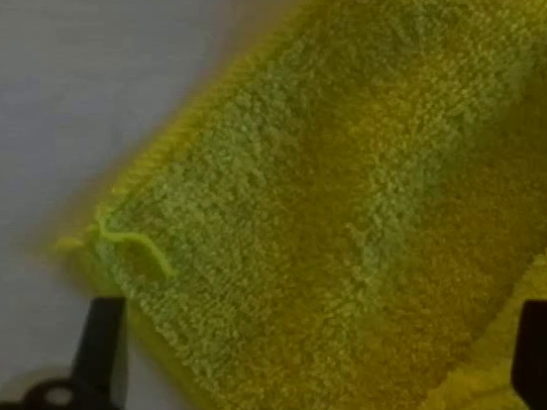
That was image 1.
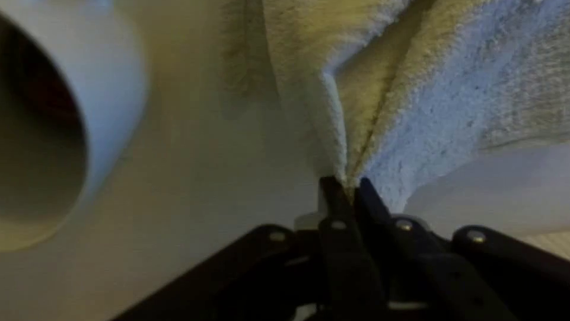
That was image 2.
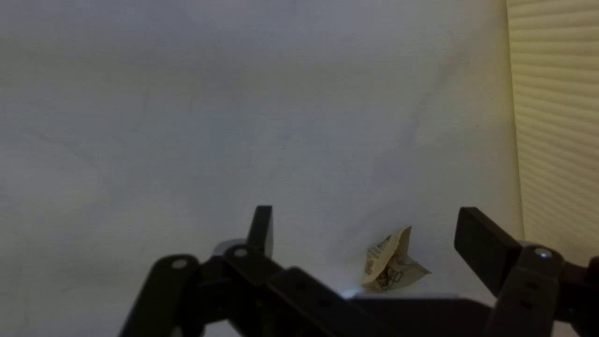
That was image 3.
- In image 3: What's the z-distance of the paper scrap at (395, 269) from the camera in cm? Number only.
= 21.2
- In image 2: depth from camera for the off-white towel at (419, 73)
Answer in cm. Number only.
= 16.2
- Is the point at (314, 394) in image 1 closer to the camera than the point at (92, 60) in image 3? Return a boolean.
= False
